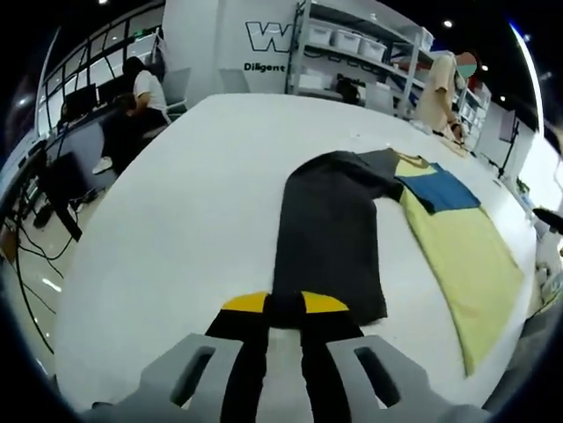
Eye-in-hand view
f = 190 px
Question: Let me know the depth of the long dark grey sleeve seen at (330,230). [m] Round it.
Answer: 0.17 m

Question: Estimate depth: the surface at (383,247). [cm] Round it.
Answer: 17 cm

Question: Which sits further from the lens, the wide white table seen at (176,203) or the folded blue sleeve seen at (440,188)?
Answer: The folded blue sleeve

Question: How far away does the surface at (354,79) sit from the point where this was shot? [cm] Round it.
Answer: 212 cm

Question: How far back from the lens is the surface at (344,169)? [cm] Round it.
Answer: 23 cm

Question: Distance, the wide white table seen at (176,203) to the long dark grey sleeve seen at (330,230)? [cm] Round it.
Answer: 17 cm

